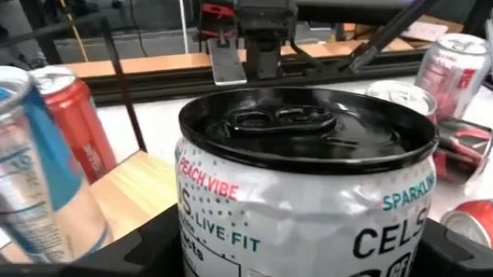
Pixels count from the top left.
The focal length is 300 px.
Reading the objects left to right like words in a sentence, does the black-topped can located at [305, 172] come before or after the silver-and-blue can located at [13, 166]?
After
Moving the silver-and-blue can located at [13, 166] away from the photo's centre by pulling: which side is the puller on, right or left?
Left
